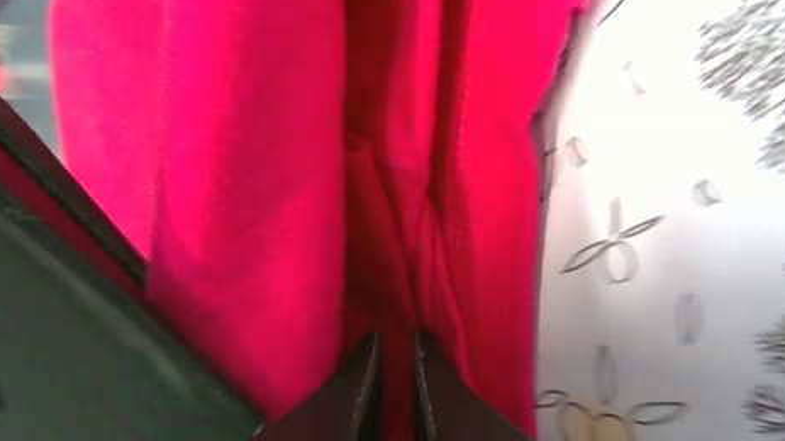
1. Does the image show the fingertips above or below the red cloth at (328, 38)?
below
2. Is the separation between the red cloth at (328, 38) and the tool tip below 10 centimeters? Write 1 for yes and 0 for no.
1
